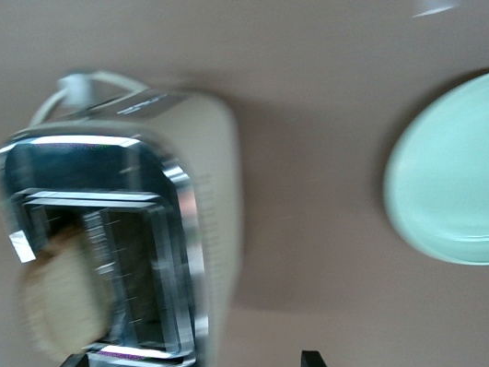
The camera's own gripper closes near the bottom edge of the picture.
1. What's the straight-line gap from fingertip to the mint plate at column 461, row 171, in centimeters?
About 33.7 centimetres.
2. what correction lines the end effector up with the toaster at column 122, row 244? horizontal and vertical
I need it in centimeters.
Left: 6.6 centimetres; up: 3.7 centimetres.
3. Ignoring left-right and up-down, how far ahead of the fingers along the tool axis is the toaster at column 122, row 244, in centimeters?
About 11.7 centimetres.
